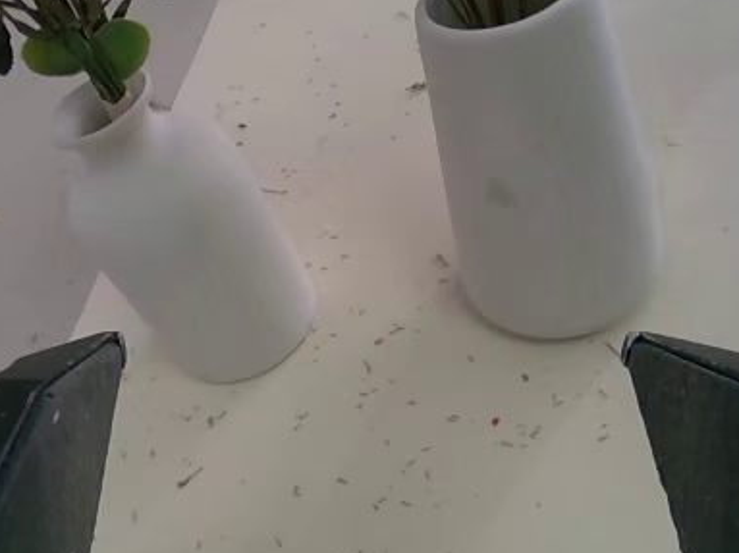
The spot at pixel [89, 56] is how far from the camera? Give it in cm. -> I'd estimate 24.6 centimeters.
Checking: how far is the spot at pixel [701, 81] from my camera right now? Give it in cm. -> It's 37.4 centimeters away.
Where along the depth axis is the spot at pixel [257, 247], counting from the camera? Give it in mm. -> I'd estimate 303 millimeters.
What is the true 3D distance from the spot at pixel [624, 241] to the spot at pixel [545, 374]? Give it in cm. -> 5.6 centimeters
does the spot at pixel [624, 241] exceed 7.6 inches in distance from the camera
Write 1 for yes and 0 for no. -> 1
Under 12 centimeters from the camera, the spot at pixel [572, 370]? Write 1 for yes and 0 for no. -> 0
